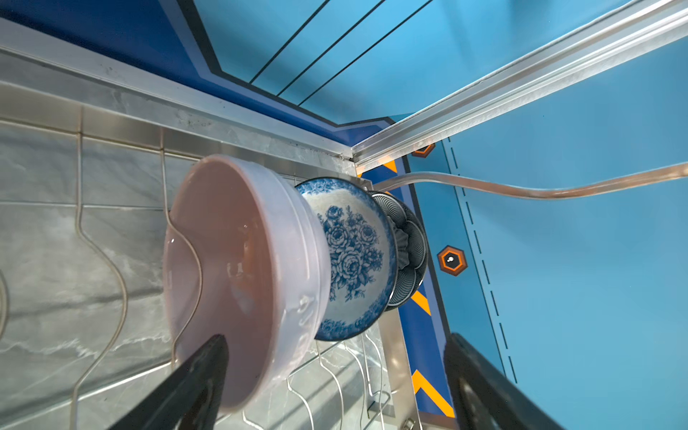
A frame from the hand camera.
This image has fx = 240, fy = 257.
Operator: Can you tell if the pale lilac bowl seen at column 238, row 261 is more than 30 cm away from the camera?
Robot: no
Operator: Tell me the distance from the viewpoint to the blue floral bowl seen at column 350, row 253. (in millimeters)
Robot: approximately 227 mm
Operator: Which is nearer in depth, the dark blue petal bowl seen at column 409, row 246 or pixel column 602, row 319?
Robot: the dark blue petal bowl seen at column 409, row 246
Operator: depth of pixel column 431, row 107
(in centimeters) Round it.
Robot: approximately 39 cm
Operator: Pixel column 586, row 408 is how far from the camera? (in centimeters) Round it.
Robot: approximately 31 cm
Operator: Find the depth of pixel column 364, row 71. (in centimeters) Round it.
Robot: approximately 29 cm
